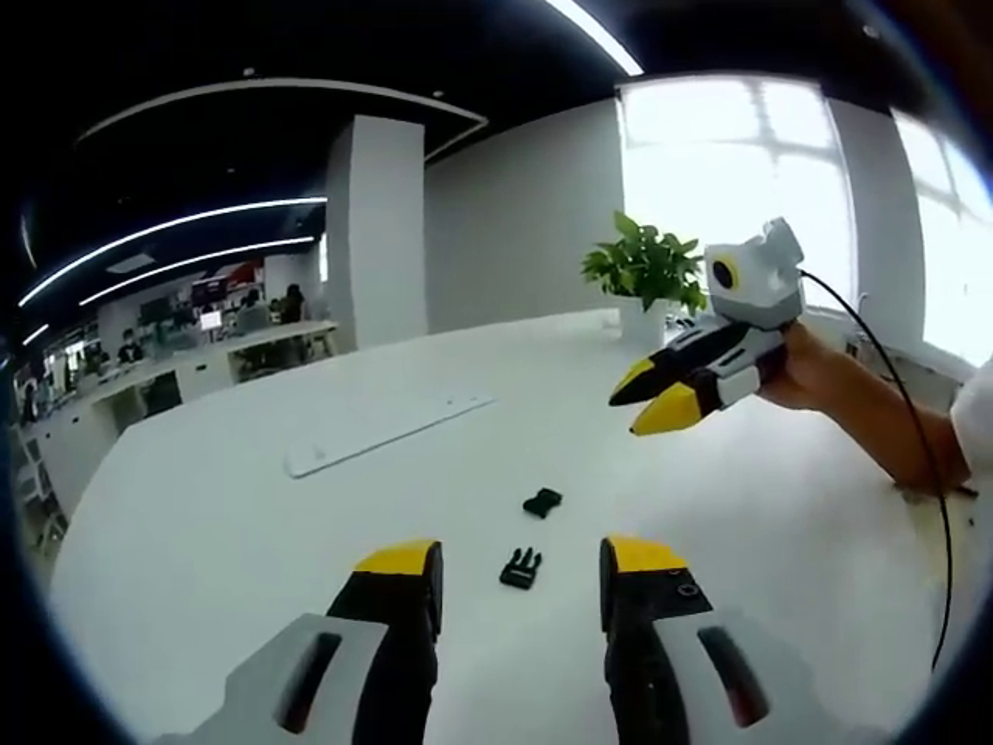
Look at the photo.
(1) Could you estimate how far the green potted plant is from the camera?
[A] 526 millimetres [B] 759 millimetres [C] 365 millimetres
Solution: B
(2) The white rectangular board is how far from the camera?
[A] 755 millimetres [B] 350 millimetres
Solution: B
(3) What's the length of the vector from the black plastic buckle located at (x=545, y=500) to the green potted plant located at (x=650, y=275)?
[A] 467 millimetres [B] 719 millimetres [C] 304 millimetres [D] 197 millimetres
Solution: B
